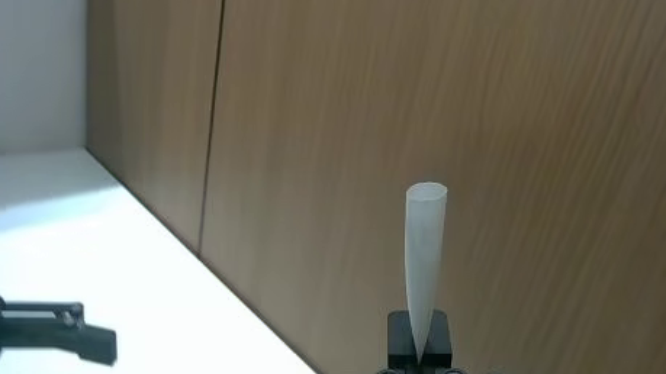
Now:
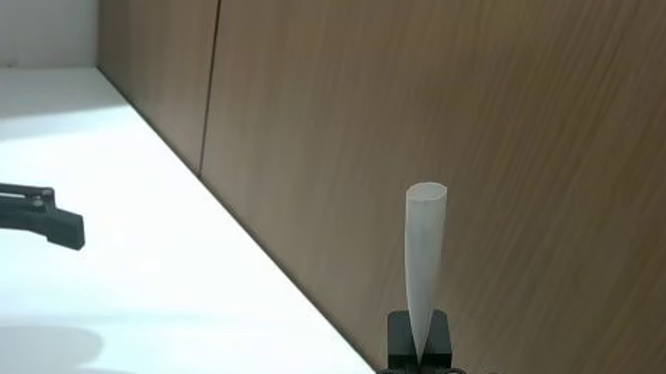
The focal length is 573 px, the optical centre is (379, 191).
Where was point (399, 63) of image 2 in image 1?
[403, 148]
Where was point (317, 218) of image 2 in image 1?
[325, 297]
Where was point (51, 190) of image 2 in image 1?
[80, 305]
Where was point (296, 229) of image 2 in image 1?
[304, 308]
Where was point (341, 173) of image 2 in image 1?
[349, 253]
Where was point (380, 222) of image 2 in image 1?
[392, 300]
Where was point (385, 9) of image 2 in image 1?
[386, 97]
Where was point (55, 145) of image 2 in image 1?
[52, 234]
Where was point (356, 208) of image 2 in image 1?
[365, 287]
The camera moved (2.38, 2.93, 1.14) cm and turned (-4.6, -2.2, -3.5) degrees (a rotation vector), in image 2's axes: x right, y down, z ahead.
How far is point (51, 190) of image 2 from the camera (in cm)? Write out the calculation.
In image 1: (80, 305)
Lens distortion: small
With the camera's turn undone = (80, 305) rotated by (4.6, 2.2, 3.5) degrees = (106, 239)
Disparity in x = 106 - 51 = 55 px
Pixels from centre = 106 - 379 = -273 px
Depth = (focal length * move right - pixels from centre * move ahead) / disparity = (573 * 2.38 - (-273) * 1.14) / 55 = (1363.74 - (-311.22)) / 55 = 1674.96 / 55 = 30.5 cm
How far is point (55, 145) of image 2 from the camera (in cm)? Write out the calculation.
In image 1: (52, 234)
Lens distortion: small
With the camera's turn undone = (52, 234) rotated by (4.6, 2.2, 3.5) degrees = (80, 169)
Disparity in x = 80 - 55 = 25 px
Pixels from centre = 80 - 379 = -299 px
Depth = (focal length * move right - pixels from centre * move ahead) / disparity = (573 * 2.38 - (-299) * 1.14) / 25 = (1363.74 - (-340.86)) / 25 = 1704.6 / 25 = 68.2 cm
